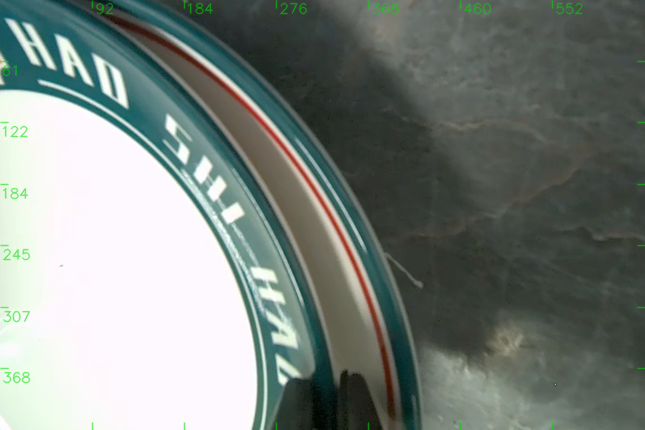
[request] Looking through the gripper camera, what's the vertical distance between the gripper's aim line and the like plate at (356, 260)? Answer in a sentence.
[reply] Nudge it 3.6 cm up.
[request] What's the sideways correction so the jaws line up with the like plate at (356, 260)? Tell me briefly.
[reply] Roughly 0.8 cm to the right.
